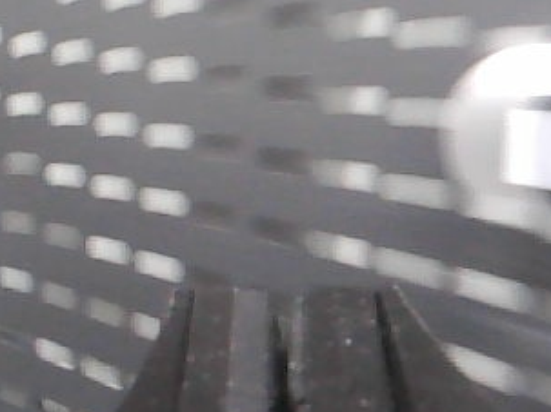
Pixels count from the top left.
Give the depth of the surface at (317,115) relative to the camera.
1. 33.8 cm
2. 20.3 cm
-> 2. 20.3 cm
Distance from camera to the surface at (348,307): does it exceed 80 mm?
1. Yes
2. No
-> 1. Yes
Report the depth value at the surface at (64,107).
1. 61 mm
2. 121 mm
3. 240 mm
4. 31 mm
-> 3. 240 mm
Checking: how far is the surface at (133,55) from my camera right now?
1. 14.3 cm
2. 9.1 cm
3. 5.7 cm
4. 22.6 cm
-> 4. 22.6 cm
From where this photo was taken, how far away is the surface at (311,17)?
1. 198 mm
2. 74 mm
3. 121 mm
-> 1. 198 mm
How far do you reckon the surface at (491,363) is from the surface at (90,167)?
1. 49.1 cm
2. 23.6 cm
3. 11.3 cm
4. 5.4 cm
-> 3. 11.3 cm
